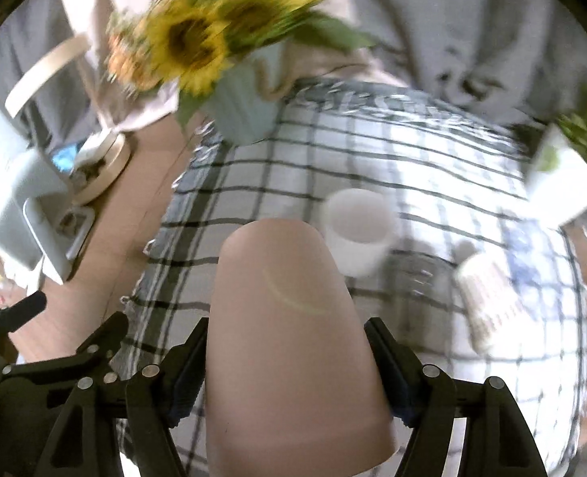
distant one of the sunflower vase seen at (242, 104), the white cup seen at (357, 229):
the sunflower vase
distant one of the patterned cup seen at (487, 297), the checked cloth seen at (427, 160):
the checked cloth
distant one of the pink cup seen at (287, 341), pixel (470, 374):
pixel (470, 374)
